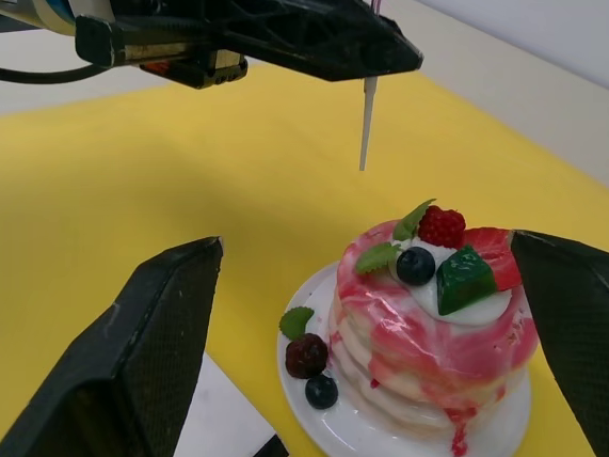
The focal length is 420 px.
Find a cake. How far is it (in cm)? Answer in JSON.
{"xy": [433, 341], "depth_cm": 14.6}
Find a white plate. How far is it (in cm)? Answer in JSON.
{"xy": [348, 435], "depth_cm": 17.0}
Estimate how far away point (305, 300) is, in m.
0.22
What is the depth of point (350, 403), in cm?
17.6
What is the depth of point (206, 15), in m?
0.14
